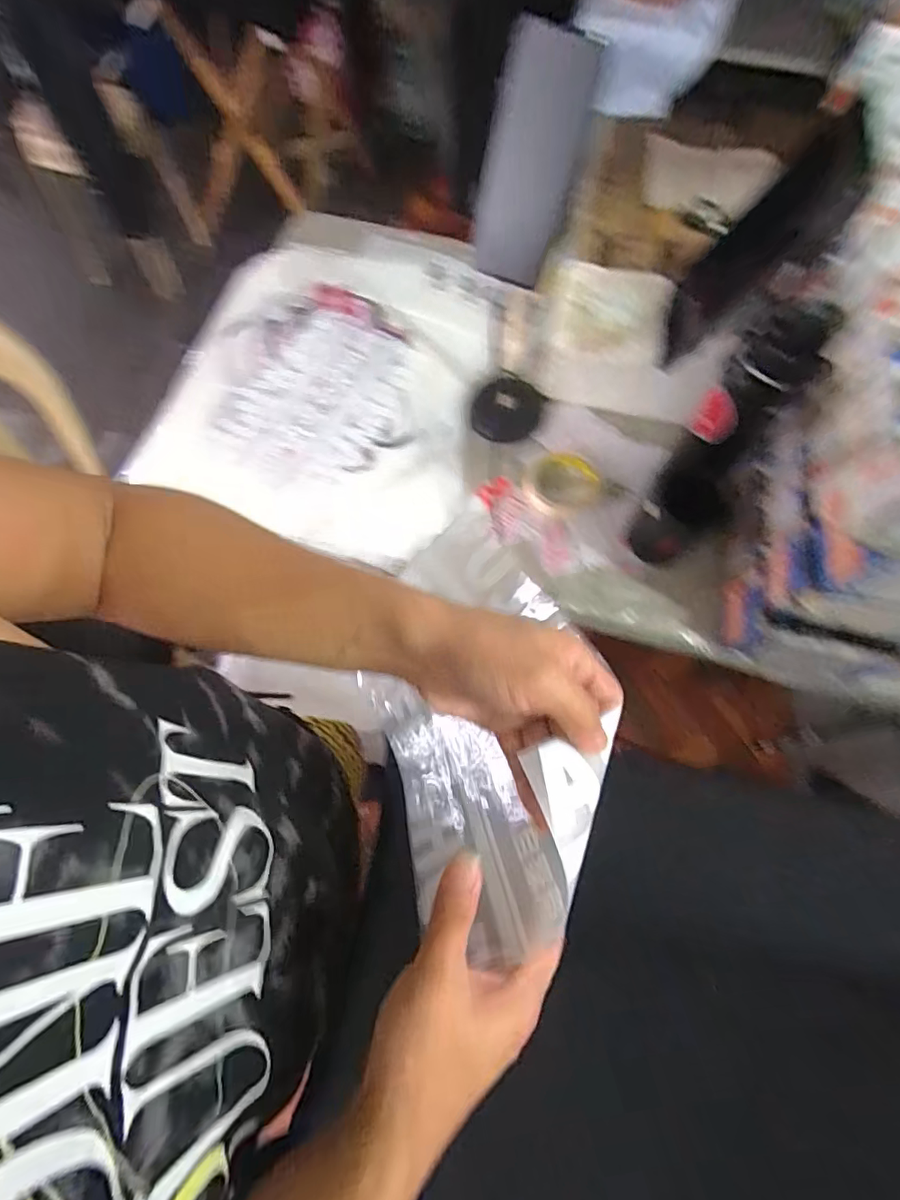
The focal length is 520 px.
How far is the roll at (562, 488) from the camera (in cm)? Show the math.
Opposite edges: (521, 484), (603, 484)
True size ≈ 10.7 cm
Size in pixels = 603 - 521 = 82 px
Distance = focal length × true size / size in pixels = 520 × 10.7 / 82 = 67.9 cm
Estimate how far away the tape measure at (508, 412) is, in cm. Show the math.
Opposite edges: (469, 408), (545, 408)
True size ≈ 10.4 cm
Size in pixels = 545 - 469 = 76 px
Distance = focal length × true size / size in pixels = 520 × 10.4 / 76 = 71.2 cm
